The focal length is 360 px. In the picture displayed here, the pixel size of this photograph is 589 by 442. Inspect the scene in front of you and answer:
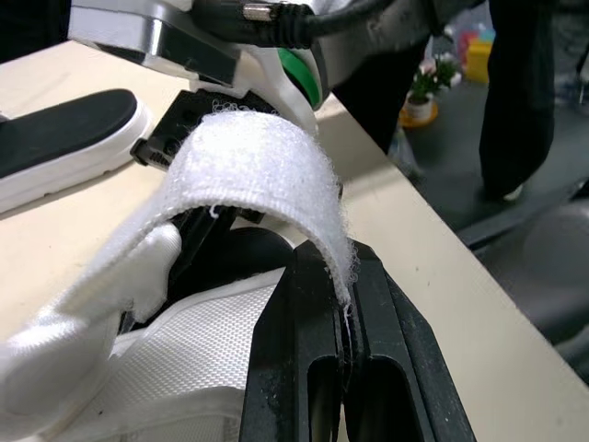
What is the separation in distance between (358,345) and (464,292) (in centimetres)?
12.0

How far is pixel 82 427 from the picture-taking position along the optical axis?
0.300 feet

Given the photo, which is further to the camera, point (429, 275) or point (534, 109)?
point (534, 109)

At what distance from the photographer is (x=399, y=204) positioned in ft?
0.658

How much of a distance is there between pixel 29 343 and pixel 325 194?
6.7 centimetres

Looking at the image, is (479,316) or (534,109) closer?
(479,316)

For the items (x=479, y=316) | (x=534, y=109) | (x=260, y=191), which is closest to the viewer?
(x=260, y=191)

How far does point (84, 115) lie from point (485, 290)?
290 mm

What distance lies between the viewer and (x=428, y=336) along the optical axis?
0.211 ft

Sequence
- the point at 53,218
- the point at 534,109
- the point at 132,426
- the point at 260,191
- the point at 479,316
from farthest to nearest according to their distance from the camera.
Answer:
the point at 534,109 → the point at 53,218 → the point at 479,316 → the point at 132,426 → the point at 260,191

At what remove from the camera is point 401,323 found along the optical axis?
6.5cm

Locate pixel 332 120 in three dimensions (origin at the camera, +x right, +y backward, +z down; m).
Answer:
(0.026, -0.260, -0.073)

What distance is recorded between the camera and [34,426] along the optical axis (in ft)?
0.266

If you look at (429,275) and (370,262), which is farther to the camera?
(429,275)

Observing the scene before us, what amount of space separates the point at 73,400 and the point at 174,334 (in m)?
0.028

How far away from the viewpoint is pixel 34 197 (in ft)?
0.840

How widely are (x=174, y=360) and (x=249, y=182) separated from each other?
0.065 m

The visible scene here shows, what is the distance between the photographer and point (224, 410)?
92 millimetres

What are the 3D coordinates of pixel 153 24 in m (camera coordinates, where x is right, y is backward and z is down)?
(-0.039, -0.097, -0.053)

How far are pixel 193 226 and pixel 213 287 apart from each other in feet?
0.077

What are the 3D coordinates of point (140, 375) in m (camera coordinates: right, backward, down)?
(-0.041, -0.095, 0.041)

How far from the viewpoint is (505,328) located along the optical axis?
0.486ft

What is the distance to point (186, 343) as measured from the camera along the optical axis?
10.1 cm
